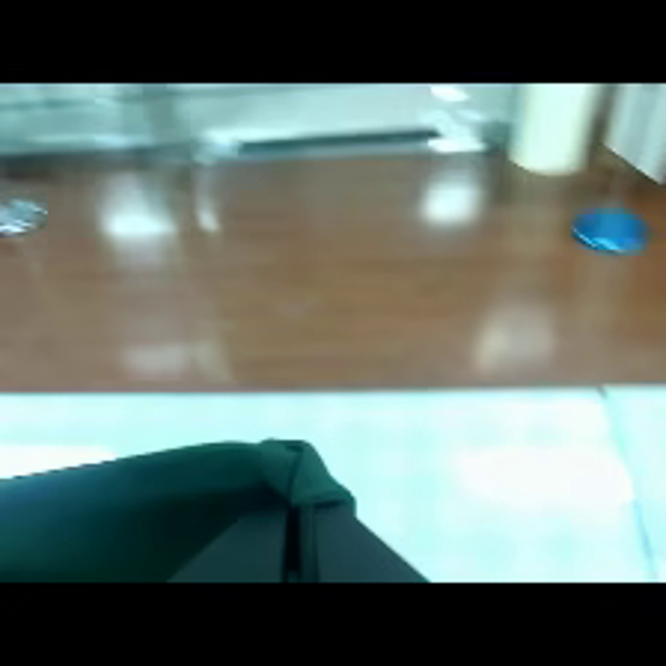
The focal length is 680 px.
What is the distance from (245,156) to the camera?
122.0cm

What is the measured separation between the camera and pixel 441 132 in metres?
1.164

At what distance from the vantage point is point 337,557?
5.61 inches

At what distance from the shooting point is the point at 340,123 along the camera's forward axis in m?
1.171

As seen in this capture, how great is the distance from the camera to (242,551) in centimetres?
14.3

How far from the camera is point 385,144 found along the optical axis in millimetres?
1187

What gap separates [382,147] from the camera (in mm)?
1188

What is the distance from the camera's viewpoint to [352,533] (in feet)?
0.514

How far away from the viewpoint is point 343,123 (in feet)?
3.839
